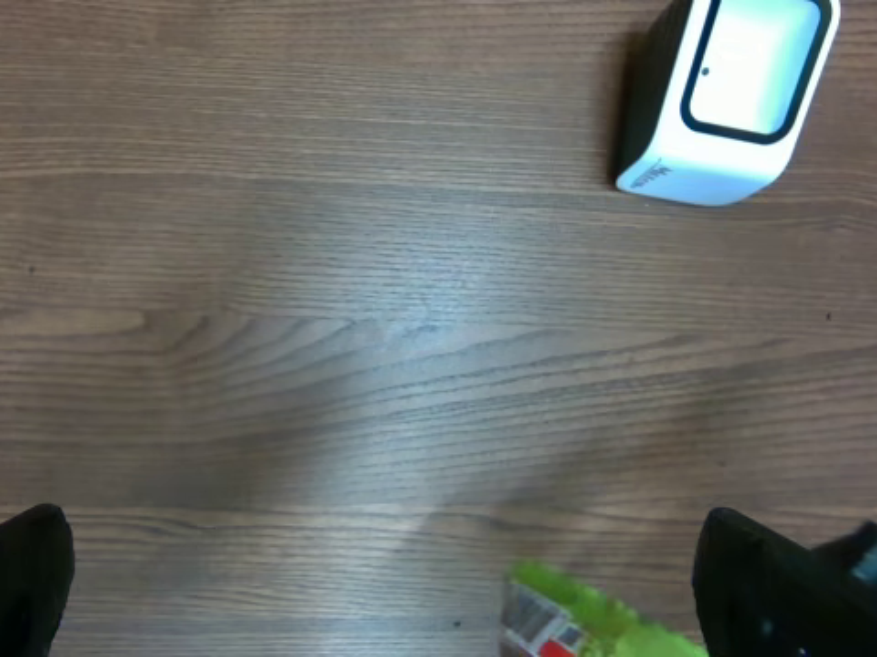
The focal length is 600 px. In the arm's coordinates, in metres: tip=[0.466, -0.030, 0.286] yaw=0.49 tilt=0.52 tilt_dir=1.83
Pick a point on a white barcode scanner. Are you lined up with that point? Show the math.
White barcode scanner: at (731, 61)
Going straight down, the gripper lands at: (316, 404)
Offset right in the image ≈ 0.232 m
Offset up in the image ≈ 0.204 m
Image right, in the arm's axes = (cos(yaw), sin(yaw)) = (cos(0.49), sin(0.49)) = (0.882, 0.471)
Image up, in the arm's axes = (-sin(yaw), cos(yaw)) = (-0.471, 0.882)
Move = offset right × image right + offset up × image up = 0.232 × (0.882, 0.471) + 0.204 × (-0.471, 0.882) = (0.109, 0.289) m
New position = tip + move = (0.466, -0.030) + (0.109, 0.289) = (0.575, 0.259) m
Distance to move = √(0.109² + 0.289²) = 0.309 m
Lined up (within 0.02 m)? 0.309 ≥ 0.02, so no
